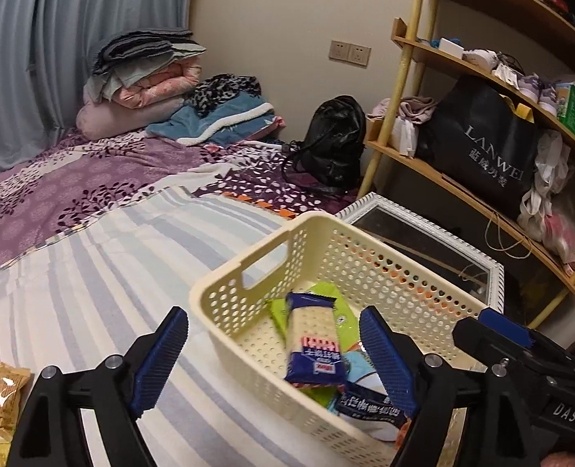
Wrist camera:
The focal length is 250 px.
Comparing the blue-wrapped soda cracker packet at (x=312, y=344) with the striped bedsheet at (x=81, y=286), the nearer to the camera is the blue-wrapped soda cracker packet.
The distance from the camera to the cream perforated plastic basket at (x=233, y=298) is twenty-two centimetres.
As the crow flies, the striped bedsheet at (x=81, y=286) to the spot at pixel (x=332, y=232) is thirty-seven centimetres.
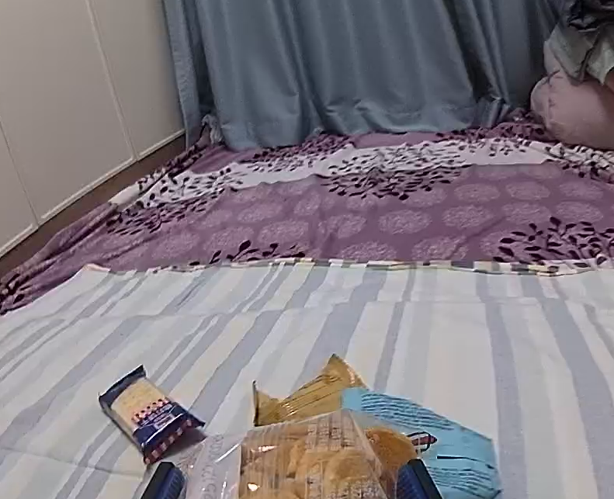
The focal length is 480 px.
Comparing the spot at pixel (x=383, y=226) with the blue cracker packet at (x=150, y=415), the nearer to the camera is the blue cracker packet at (x=150, y=415).
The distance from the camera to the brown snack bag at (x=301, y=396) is thirty centimetres.
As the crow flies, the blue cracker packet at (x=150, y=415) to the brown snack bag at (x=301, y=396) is thirteen centimetres.
